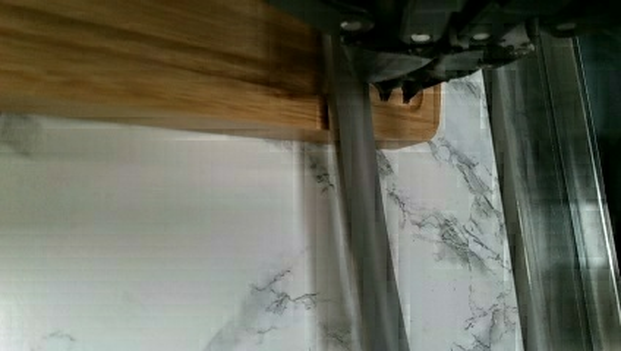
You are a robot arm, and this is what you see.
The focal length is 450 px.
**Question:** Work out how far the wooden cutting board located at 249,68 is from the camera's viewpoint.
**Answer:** 16.7 cm or so.

